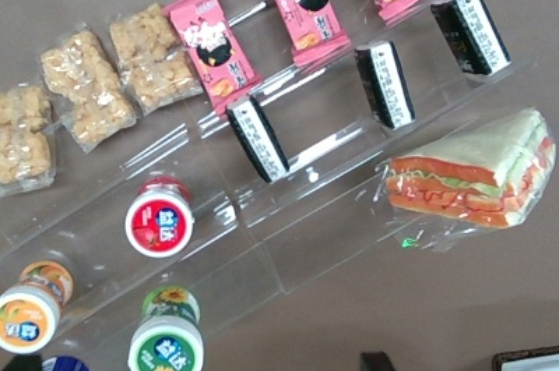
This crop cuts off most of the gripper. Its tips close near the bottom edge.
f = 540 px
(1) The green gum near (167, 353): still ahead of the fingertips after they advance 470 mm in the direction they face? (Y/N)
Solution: N
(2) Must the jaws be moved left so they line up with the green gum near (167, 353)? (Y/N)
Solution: Y
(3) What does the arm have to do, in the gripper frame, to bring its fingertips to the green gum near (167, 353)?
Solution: left 46 mm; down 109 mm; forward 227 mm
